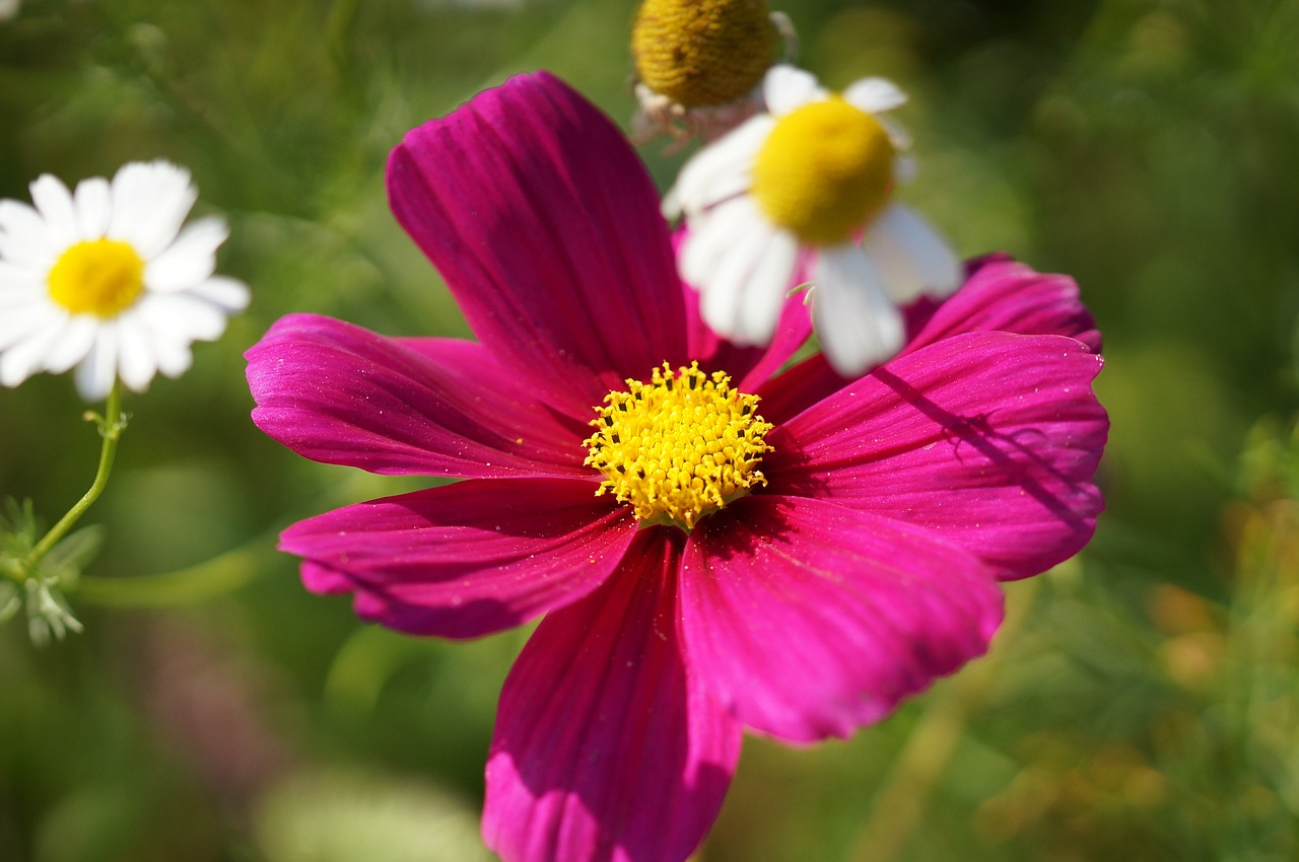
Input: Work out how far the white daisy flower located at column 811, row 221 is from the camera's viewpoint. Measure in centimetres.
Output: about 13 cm
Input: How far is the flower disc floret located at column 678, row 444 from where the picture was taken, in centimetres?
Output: about 16 cm
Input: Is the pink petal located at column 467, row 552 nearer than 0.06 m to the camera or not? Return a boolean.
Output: false
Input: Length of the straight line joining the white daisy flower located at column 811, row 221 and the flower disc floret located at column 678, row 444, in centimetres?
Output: about 3 cm
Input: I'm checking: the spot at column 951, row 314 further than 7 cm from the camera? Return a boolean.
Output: true
